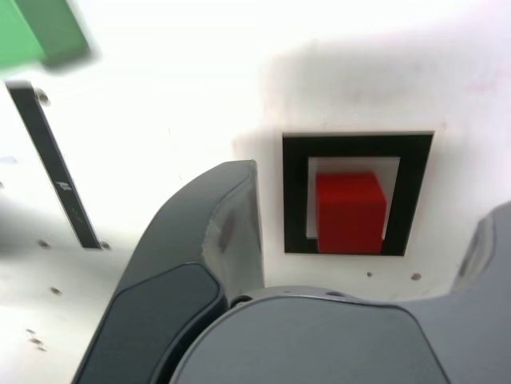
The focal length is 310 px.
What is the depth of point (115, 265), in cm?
29.8
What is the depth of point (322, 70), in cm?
18.8
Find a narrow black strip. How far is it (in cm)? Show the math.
Position in the image: (53, 164)
Edge pixels: (17, 82), (94, 248)
Size in the image = sqrt((94 - 17)**2 + (248 - 82)**2) = 183 px
True size ~ 14.8 cm
Distance from the camera = focal length * true size / size in the image = 310 * 14.8 / 183 = 25.1 cm
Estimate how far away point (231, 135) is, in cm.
21.6
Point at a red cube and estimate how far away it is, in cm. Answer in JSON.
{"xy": [350, 213], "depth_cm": 19.2}
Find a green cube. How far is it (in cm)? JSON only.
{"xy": [44, 32], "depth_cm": 16.4}
